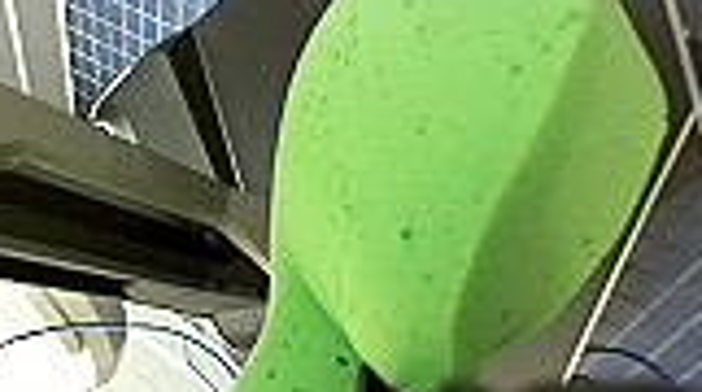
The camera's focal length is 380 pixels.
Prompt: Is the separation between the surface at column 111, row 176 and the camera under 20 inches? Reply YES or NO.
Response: YES

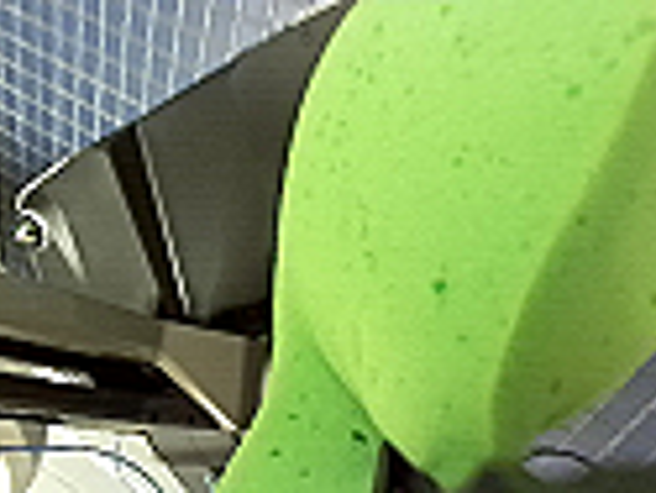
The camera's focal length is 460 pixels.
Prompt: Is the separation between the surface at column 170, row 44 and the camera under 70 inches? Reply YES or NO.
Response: YES

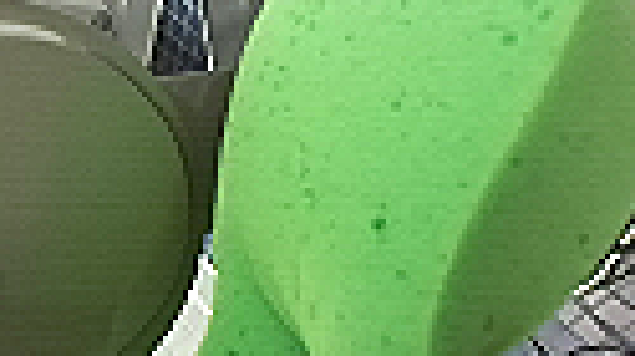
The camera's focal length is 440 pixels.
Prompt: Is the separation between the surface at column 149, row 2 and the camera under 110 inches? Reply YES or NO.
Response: YES

